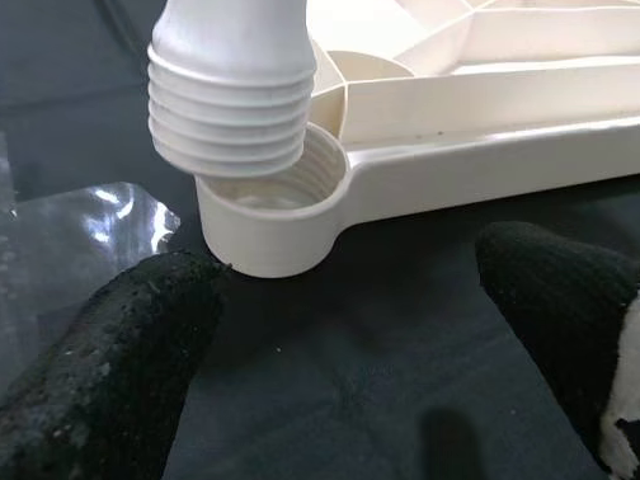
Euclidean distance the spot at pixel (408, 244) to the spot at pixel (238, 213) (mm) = 74
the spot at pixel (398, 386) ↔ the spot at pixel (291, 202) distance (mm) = 71
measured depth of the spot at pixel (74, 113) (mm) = 230
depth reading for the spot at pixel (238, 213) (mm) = 153
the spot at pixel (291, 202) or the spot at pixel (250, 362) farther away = spot at pixel (291, 202)
